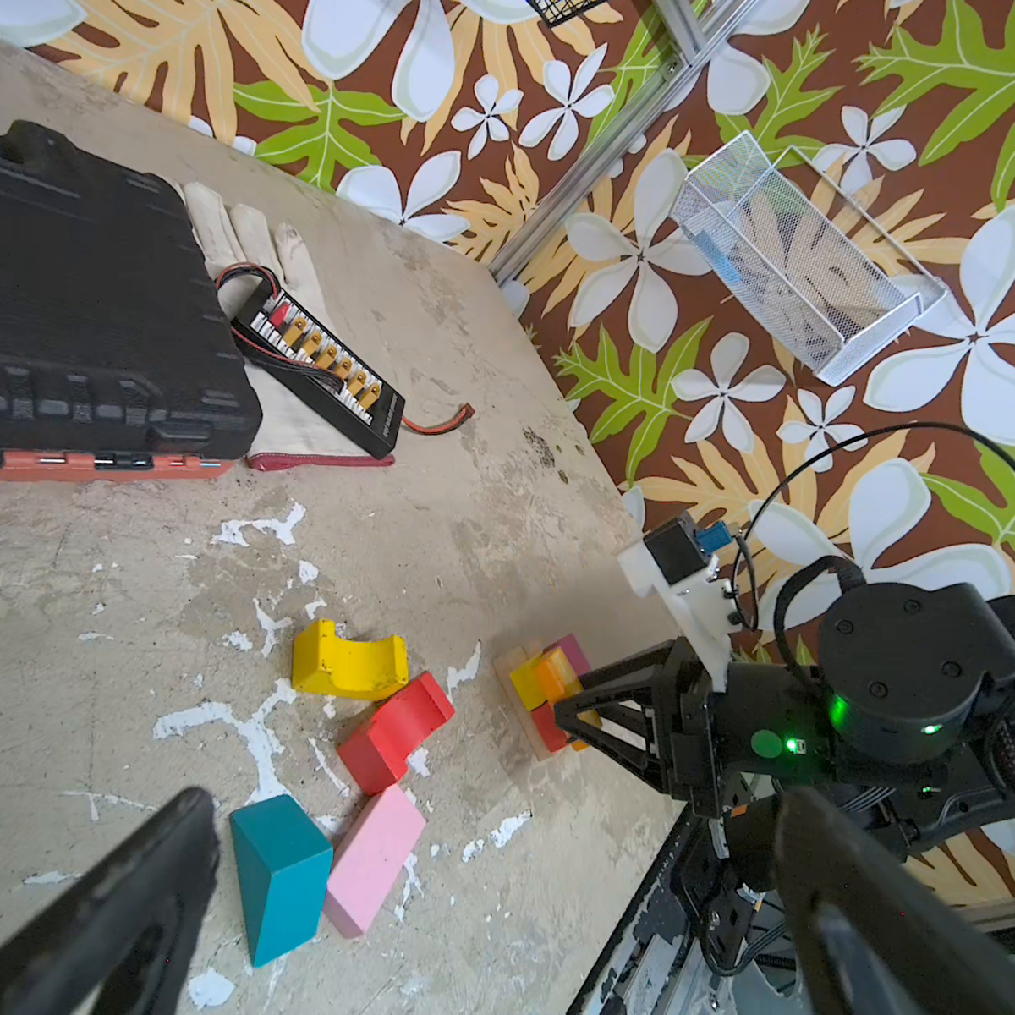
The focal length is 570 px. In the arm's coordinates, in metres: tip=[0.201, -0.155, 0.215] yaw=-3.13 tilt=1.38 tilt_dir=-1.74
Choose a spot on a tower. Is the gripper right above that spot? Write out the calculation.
Tower: pixel (527, 686)
Going straight down, the gripper lands: below the picture
Error right in the picture ≈ 0.200 m
Error up in the picture ≈ 0.185 m
Picture right, in the arm's axes = (cos(yaw), sin(yaw)) = (cos(-3.13), sin(-3.13)) = (-1.000, -0.012)
Picture up, in the arm's axes = (-sin(yaw), cos(yaw)) = (0.012, -1.000)
Move = error right × picture right + error up × picture up = 0.200 × (-1.000, -0.012) + 0.185 × (0.012, -1.000) = (-0.198, -0.187) m
New position = tip + move = (0.201, -0.155) + (-0.198, -0.187) = (0.003, -0.342) m
Distance to move = √((-0.198)² + (-0.187)²) = 0.272 m
Lined up (within 0.02 m)? 0.272 ≥ 0.02, so no
